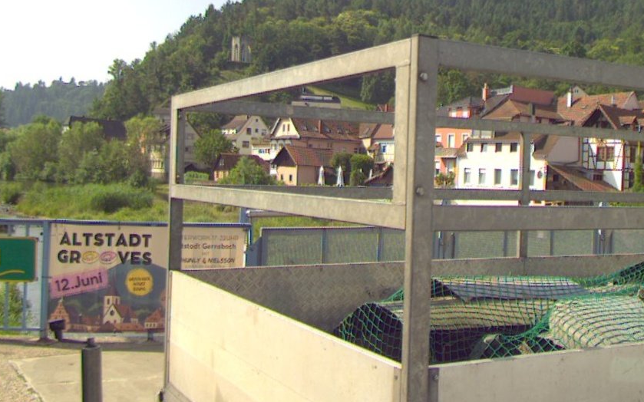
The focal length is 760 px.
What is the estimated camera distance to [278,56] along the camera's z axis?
2.24m

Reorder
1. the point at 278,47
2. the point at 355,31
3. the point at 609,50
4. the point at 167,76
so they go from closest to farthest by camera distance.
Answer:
the point at 355,31, the point at 609,50, the point at 278,47, the point at 167,76

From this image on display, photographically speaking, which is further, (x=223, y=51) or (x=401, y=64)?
(x=223, y=51)

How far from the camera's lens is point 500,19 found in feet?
6.07

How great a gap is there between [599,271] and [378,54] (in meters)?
2.59

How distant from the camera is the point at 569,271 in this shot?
3.80 metres

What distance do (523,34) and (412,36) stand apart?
439 mm

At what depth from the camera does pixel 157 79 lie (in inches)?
126

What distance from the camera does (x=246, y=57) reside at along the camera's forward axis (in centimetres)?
243

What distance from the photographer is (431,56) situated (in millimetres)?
1774

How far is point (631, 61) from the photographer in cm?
210

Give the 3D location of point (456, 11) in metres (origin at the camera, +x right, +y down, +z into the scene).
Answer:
(0.30, -0.41, 1.70)

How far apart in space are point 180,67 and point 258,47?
776 millimetres

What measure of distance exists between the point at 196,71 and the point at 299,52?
84 centimetres

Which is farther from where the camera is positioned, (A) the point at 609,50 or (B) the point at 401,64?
(A) the point at 609,50

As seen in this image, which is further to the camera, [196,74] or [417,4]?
[196,74]

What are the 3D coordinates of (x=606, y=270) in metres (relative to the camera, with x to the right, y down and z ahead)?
(1.42, 0.33, 3.82)

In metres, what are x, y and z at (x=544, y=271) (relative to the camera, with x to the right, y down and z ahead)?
(1.09, 0.33, 3.75)

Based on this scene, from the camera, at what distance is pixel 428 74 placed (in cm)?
170

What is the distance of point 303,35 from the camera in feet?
6.81

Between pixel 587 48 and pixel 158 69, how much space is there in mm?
1849

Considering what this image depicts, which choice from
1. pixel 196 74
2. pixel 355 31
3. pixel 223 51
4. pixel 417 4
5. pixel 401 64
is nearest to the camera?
pixel 401 64

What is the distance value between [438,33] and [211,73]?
3.98ft
